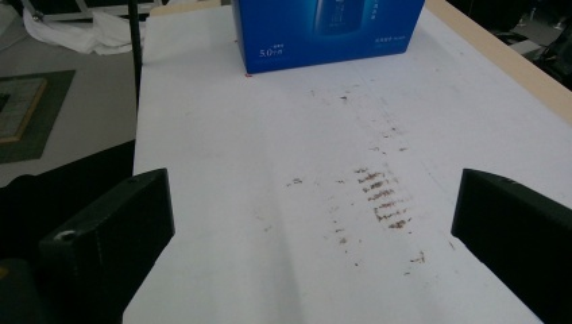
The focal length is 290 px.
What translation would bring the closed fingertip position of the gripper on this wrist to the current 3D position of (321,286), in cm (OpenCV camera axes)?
(2.0, 9.5, 12.4)

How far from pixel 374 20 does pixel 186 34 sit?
29.6 cm

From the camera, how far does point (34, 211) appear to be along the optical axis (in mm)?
384

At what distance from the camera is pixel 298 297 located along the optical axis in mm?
232

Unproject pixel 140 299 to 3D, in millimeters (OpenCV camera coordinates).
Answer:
(-115, 109, 232)

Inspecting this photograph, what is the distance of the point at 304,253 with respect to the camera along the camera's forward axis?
25.4 centimetres

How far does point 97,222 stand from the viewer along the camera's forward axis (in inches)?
2.43

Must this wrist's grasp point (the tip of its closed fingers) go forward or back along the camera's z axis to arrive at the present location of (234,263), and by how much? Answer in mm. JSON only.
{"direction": "forward", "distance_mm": 136}

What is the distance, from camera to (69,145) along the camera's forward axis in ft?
3.929

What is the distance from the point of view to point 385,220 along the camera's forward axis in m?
0.272

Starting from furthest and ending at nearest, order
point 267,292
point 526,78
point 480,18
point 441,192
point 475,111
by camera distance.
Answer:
point 480,18 > point 526,78 > point 475,111 > point 441,192 > point 267,292

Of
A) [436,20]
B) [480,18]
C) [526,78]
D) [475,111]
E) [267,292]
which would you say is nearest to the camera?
[267,292]

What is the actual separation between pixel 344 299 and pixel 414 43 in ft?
1.340

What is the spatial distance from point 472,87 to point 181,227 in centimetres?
40.6

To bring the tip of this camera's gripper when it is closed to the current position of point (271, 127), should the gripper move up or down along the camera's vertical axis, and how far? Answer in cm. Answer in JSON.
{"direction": "up", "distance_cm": 4.7}

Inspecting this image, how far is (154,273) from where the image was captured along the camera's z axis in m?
0.243

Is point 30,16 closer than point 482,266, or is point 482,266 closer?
point 482,266

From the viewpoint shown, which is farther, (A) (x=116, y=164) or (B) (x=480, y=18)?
(B) (x=480, y=18)

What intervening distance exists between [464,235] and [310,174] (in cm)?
21.5

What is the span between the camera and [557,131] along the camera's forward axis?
0.344 meters

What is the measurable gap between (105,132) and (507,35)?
2.137m

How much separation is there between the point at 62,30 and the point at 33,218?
5.713ft

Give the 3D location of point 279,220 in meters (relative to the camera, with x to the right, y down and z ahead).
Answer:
(-0.005, 0.055, 0.273)

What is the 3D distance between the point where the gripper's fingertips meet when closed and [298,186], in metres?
0.185

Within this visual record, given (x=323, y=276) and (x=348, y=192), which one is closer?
(x=323, y=276)

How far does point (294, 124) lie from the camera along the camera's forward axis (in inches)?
13.79

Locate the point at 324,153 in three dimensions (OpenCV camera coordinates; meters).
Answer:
(0.043, -0.009, 0.323)
